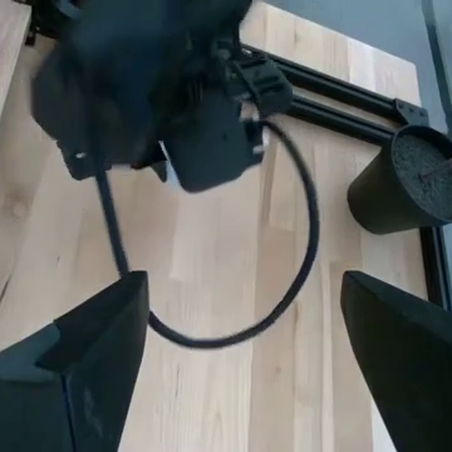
Query: Moving left or right — which one takes the gripper away from the plant pot located at (396, 206)?
Result: left
Query: Can you tell me whether moving the gripper 0.1 m forward would bring its fingertips beyond the plant pot located at (396, 206)?
Result: nope
